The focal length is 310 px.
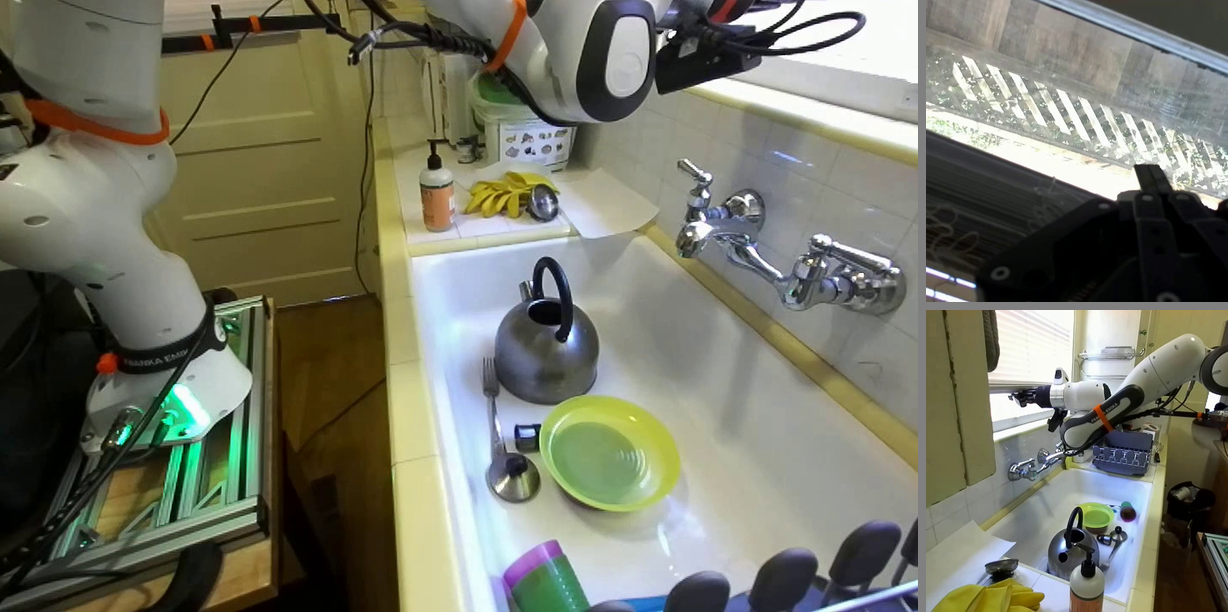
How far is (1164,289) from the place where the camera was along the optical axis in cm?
7.1

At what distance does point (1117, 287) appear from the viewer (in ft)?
0.270

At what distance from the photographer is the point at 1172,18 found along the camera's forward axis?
196mm

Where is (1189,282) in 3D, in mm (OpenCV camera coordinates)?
(28, 33, 75)

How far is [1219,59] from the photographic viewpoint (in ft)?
0.697

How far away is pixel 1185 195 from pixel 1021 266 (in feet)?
0.243

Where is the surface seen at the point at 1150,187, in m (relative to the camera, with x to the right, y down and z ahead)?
(0.033, 0.017, 0.138)

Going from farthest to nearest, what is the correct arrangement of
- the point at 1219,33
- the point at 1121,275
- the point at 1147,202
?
the point at 1219,33
the point at 1147,202
the point at 1121,275

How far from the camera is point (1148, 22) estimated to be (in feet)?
0.644

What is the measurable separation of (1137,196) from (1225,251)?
46 mm

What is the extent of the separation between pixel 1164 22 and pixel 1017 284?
0.588 ft

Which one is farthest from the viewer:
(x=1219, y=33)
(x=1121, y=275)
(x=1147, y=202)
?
(x=1219, y=33)

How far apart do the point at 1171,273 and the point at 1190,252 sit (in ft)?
0.106

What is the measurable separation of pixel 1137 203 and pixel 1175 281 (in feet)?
0.167

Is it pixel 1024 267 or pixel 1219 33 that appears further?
pixel 1219 33

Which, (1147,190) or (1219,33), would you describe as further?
(1219,33)

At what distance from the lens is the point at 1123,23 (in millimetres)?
207

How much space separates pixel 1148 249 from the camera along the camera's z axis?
8.8 cm

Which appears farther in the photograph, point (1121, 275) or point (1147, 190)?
point (1147, 190)

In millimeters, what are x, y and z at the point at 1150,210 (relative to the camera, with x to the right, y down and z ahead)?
(28, 23, 117)

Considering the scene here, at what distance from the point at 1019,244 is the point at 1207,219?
63mm

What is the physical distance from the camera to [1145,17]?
0.640 feet

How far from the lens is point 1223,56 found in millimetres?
207
